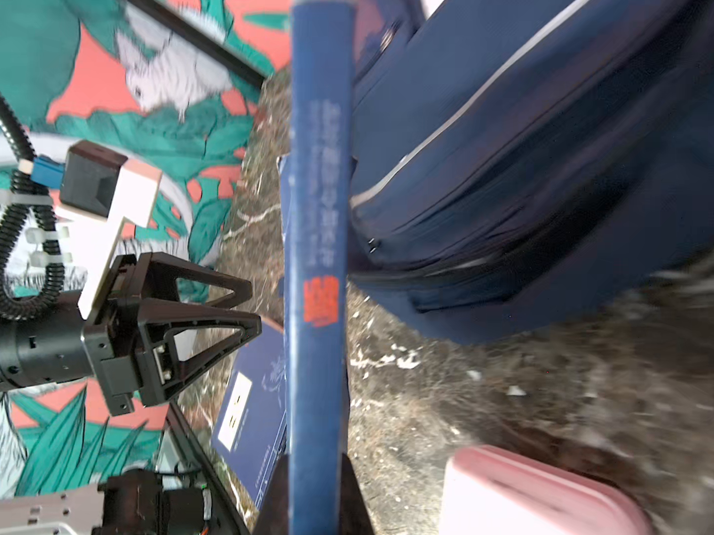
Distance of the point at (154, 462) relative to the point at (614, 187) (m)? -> 0.877 metres
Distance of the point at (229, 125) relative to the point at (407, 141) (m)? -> 0.623 metres
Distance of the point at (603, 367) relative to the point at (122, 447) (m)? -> 0.829 metres
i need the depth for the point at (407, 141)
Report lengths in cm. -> 28.1 centimetres
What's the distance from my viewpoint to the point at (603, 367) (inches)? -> 8.0 inches
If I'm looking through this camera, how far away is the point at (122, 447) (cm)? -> 63.3 centimetres
